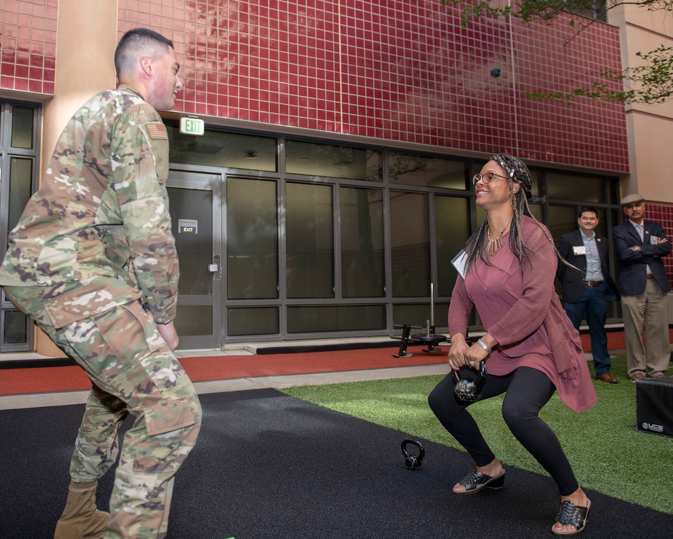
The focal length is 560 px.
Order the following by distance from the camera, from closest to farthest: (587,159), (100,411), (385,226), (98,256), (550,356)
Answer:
(98,256), (100,411), (550,356), (385,226), (587,159)

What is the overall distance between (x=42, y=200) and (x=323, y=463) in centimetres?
209

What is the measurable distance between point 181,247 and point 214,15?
3397mm

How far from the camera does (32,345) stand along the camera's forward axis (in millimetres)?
7154

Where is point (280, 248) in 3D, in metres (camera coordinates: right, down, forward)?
(-0.88, -0.33, 8.76)

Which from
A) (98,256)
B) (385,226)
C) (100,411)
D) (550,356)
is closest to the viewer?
(98,256)

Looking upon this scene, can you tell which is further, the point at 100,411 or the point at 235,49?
the point at 235,49

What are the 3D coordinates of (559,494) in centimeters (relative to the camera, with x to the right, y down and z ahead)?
(104, 105, 259)

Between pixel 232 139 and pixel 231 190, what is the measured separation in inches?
31.4

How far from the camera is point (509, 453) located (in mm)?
3268

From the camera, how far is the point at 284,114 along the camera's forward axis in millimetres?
8537

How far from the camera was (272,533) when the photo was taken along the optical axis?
7.09 feet

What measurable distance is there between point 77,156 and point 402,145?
853 centimetres

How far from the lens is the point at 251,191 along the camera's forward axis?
342 inches

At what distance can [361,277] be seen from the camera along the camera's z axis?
9.51m

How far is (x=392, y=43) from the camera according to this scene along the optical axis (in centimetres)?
947

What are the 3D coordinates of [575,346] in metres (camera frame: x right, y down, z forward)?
(1.02, 0.33, 2.37)

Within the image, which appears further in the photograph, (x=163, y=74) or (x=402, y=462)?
(x=402, y=462)

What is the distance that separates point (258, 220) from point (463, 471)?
20.8ft

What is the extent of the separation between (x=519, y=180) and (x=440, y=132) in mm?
7625

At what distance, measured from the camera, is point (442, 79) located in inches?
389

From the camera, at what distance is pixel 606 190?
1227 centimetres

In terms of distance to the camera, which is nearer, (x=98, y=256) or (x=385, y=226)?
(x=98, y=256)
